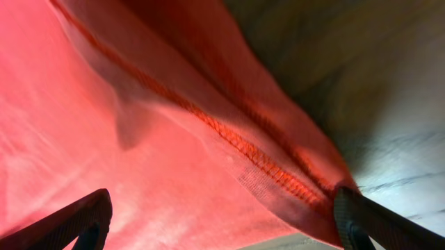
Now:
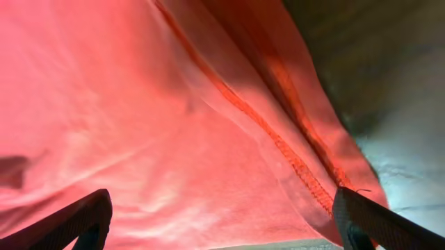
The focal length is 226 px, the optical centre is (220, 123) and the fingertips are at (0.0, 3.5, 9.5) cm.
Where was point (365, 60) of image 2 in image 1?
[297, 20]
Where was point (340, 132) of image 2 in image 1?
[288, 107]
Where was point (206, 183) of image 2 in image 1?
[162, 192]
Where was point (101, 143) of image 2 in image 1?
[44, 165]
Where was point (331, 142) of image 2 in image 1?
[281, 119]
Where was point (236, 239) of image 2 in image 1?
[208, 248]
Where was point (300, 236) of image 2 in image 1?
[274, 234]
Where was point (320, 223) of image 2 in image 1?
[297, 217]
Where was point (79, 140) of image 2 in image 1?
[20, 165]
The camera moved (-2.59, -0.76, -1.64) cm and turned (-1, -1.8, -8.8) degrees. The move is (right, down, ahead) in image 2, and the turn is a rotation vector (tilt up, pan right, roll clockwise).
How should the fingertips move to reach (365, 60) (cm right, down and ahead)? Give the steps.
In image 1: (297, 20)
Lens distortion: small
With the camera's turn undone = (297, 20) rotated by (1, 1.8, 8.8) degrees = (321, 28)
Disparity in x = 321 - 365 = -44 px
Pixels from centre = 321 - 220 = 101 px
Depth = (focal length * move right - pixels from centre * move ahead) / disparity = (226 * (-2.59) - 101 * (-1.64)) / (-44) = (-585.34 - (-165.64)) / (-44) = -419.7 / (-44) = 9.5 cm
Right of the camera = (x - centre x) * depth / focal length = (365 - 220) * 9.5 / 226 = 6.1 cm
Down from the camera = (y - centre y) * depth / focal length = (60 - 123) * 9.5 / 226 = -2.6 cm
From the fingertips = (right, down, depth) - fingertips = (6.1, -2.6, 9.5) - (0.0, 3.5, 9.5) = (6.1, -6.1, 0.0) cm
Would closing now pinch that exact spot? no
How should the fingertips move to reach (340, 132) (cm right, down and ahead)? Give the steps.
In image 1: (288, 107)
Lens distortion: small
With the camera's turn undone = (288, 107) rotated by (1, 1.8, 8.8) degrees = (298, 114)
Disparity in x = 298 - 340 = -42 px
Pixels from centre = 298 - 220 = 78 px
Depth = (focal length * move right - pixels from centre * move ahead) / disparity = (226 * (-2.59) - 78 * (-1.64)) / (-42) = (-585.34 - (-127.92)) / (-42) = -457.42 / (-42) = 10.9 cm
Right of the camera = (x - centre x) * depth / focal length = (340 - 220) * 10.9 / 226 = 5.8 cm
Down from the camera = (y - centre y) * depth / focal length = (132 - 123) * 10.9 / 226 = 0.4 cm
From the fingertips = (right, down, depth) - fingertips = (5.8, 0.4, 10.9) - (0.0, 3.5, 9.5) = (5.8, -3.1, 1.4) cm
Would closing now pinch that exact spot? no
